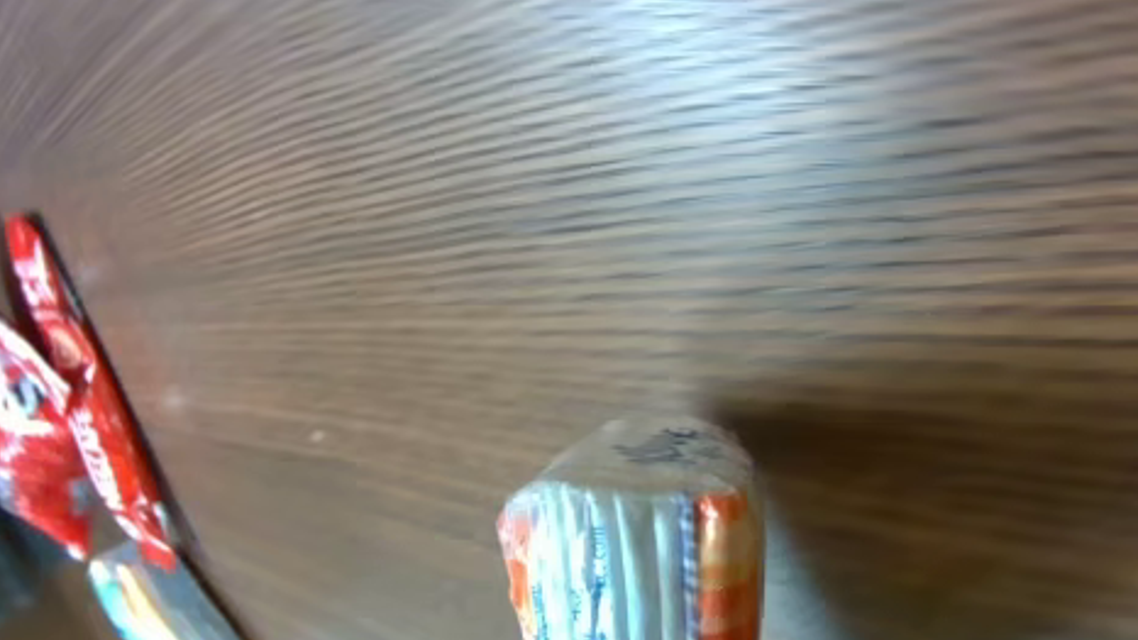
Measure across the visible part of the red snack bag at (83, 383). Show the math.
Real size ≈ 15.3 cm
Edge pixels: (15, 219), (158, 564)
Size in the image = √((158 − 15)² + (564 − 219)²) = 373 px
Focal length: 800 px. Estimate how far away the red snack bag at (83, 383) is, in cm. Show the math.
Depth = focal length × real size / size in the image = 800 × 15.3 / 373 = 32.8 cm
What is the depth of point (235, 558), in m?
0.324
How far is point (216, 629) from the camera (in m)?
0.366
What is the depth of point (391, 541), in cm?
21.5
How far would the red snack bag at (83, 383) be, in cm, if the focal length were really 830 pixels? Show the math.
Depth = focal length × real size / size in the image = 830 × 15.3 / 373 = 34.0 cm
